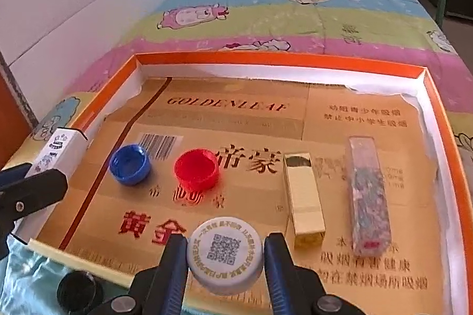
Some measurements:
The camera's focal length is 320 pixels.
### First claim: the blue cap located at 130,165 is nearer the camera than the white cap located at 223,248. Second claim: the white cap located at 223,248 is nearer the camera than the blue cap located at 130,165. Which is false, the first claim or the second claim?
the first claim

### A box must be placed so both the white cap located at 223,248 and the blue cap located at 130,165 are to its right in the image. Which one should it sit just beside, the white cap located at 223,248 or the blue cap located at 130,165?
the blue cap

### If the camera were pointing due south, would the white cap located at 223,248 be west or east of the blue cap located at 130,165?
west

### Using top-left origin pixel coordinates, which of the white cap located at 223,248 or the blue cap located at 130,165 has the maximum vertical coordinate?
the white cap

